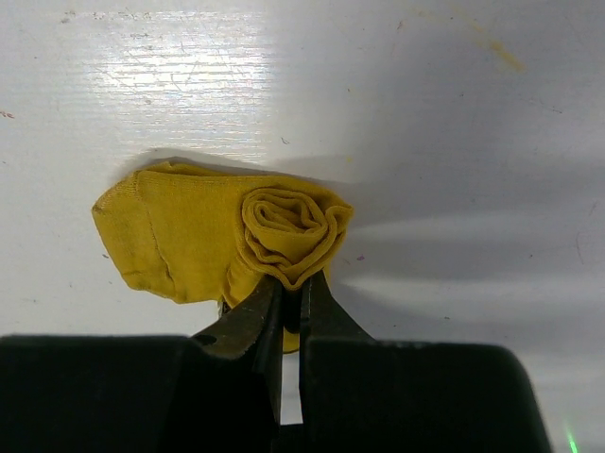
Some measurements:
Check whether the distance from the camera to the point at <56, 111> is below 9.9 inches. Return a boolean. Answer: true
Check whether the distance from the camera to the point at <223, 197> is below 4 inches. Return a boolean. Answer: false
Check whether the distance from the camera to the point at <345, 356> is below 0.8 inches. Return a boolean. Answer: false
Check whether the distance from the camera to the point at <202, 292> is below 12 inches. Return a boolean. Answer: true
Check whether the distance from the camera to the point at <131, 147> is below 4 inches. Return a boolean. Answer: false
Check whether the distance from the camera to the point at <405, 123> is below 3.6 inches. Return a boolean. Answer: false
